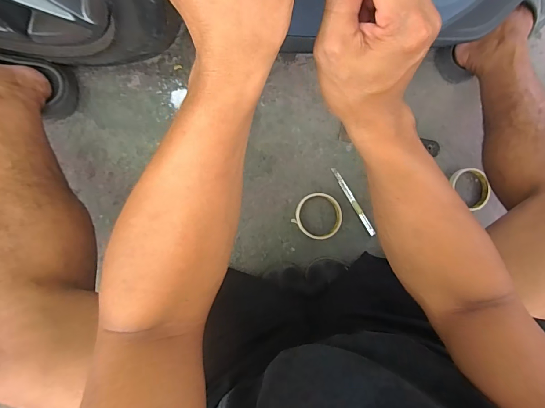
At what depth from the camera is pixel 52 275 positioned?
0.429 metres

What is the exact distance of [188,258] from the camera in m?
0.253

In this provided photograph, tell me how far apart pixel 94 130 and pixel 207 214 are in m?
0.466

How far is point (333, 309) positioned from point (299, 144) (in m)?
0.313

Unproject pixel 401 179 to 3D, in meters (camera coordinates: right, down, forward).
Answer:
(0.108, -0.020, 0.277)

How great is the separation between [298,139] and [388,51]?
43.1cm

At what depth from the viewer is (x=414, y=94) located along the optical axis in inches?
26.50

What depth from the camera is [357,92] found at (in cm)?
23.9

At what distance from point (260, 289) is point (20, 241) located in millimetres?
338

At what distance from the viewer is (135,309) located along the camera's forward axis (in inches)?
9.89

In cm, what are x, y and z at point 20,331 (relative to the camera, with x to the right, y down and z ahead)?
(-25.7, 13.1, 38.3)

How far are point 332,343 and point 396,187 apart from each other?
0.698 ft

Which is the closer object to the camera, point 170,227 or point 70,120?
point 170,227

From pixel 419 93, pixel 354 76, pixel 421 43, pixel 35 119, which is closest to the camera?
pixel 421 43

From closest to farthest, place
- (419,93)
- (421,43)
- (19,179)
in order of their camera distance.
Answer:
(421,43)
(19,179)
(419,93)

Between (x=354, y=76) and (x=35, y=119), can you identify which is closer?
(x=354, y=76)

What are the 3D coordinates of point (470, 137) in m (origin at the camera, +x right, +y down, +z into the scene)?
(0.408, -0.138, 0.673)

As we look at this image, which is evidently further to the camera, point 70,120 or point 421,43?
point 70,120

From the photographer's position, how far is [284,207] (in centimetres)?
64.6

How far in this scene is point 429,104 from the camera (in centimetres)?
67.3

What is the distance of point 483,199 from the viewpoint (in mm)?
673

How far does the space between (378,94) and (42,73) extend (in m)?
0.559

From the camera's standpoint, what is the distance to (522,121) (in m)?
0.498
